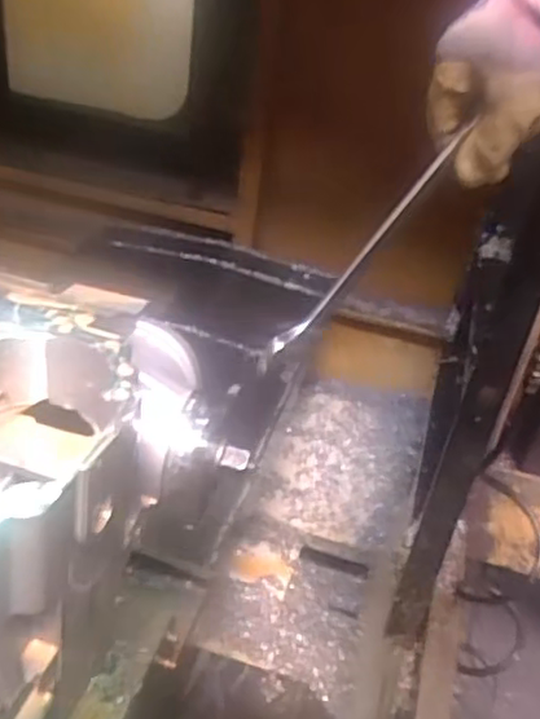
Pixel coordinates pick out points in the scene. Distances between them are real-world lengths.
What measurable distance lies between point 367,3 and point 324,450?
958mm

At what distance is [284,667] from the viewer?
137.9 cm

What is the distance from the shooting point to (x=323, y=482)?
1.784 m

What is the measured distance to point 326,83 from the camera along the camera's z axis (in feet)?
5.459

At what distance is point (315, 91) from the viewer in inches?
66.40

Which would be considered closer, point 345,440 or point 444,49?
point 444,49

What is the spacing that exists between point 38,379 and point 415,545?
1.718ft

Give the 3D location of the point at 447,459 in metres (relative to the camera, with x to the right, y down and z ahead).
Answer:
(0.182, 0.104, 0.803)

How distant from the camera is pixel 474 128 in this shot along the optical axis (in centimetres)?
49.0

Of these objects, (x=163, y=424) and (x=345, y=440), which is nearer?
(x=163, y=424)

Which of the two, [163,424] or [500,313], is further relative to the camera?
[500,313]

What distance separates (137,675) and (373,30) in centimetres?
134.1

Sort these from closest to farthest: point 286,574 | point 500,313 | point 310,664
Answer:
point 500,313, point 310,664, point 286,574

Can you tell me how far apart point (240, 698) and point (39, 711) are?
82.1cm

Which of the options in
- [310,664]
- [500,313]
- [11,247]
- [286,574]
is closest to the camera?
[500,313]

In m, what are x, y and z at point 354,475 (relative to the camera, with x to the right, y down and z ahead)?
(0.194, 0.270, 1.800)

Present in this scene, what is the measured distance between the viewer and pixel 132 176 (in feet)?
5.795

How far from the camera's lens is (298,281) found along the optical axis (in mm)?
1658

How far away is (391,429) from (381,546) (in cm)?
31.9

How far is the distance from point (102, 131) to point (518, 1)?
134.9 centimetres

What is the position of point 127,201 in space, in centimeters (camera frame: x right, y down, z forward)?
(-33.1, -36.7, 180.4)

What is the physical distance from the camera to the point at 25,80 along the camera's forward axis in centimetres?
203.9

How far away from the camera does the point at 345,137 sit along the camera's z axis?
1.792m
